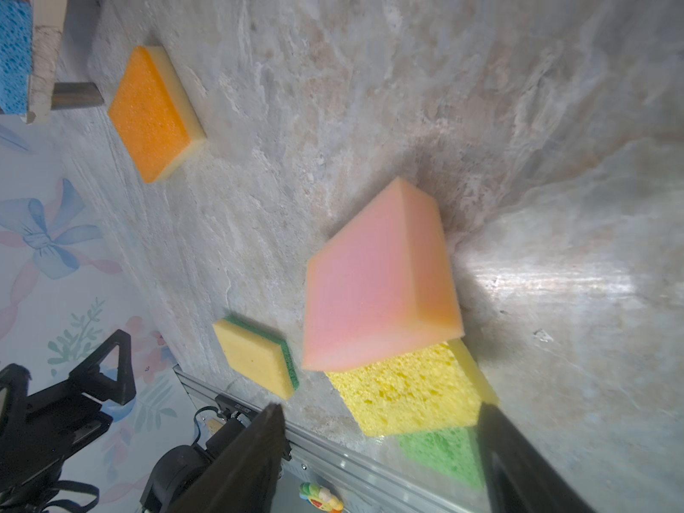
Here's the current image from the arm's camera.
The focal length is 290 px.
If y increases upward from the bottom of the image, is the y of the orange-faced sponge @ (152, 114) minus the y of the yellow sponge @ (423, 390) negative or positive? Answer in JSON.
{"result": "positive"}
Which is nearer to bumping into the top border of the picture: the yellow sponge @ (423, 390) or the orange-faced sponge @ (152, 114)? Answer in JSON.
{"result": "the orange-faced sponge"}
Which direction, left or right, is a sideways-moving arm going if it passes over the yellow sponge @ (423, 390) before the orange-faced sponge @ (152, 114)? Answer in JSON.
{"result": "left"}
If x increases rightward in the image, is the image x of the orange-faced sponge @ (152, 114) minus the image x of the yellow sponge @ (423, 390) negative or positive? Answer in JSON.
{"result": "negative"}
